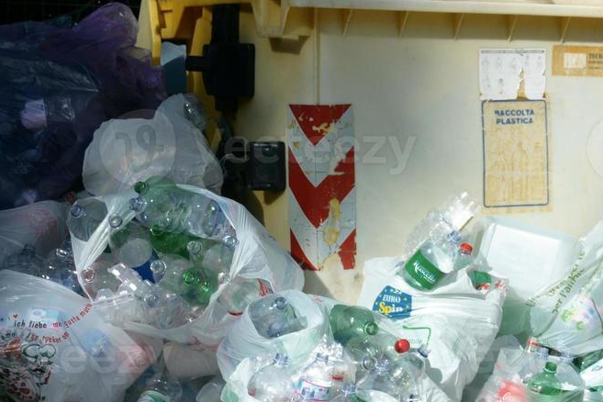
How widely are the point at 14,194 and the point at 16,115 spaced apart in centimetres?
25

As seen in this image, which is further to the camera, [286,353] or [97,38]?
[97,38]

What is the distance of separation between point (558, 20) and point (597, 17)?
0.14 meters

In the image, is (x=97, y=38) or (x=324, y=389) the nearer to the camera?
(x=324, y=389)

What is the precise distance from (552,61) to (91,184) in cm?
149

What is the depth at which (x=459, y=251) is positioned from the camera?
13.1 ft

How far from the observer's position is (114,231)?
3823 millimetres

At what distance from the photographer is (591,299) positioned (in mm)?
4033

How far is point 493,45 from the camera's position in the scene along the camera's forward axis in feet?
13.8

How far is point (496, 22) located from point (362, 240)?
80cm

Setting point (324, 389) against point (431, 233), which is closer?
point (324, 389)

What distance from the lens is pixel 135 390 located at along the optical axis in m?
3.85

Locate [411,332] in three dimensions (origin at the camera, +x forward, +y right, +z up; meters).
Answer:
(3.80, 0.31, -0.37)

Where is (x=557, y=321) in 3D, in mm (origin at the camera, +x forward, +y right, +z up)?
(4022, 771, -365)

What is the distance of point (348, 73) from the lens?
4064 millimetres

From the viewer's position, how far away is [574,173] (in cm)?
432

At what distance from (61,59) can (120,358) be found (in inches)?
47.8

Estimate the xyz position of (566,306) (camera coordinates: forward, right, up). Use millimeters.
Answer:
(4034, 802, -319)

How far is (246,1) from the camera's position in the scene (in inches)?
167

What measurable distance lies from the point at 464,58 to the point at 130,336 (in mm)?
1341

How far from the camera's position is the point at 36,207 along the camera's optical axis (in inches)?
164
